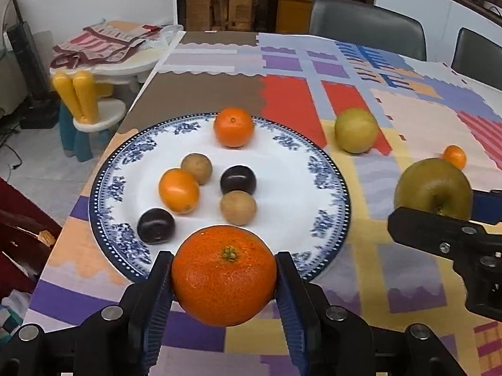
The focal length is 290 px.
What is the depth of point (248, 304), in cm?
9.4
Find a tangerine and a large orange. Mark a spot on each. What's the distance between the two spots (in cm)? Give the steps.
Tangerine: at (233, 123), depth ~ 26.9 cm
Large orange: at (222, 268), depth ~ 9.5 cm
Gap across the image ~ 8.7 cm
Depth gap = 26.9 - 9.5 = 17.4 cm
Total distance = sqrt(gap across the image**2 + depth gap**2) = sqrt(8.7**2 + 17.4**2) = 19.5 cm
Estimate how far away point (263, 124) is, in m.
0.306
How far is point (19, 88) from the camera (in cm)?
155.3
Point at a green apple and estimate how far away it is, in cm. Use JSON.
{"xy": [356, 127], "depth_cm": 26.8}
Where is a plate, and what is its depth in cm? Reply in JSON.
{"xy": [301, 195], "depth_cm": 24.2}
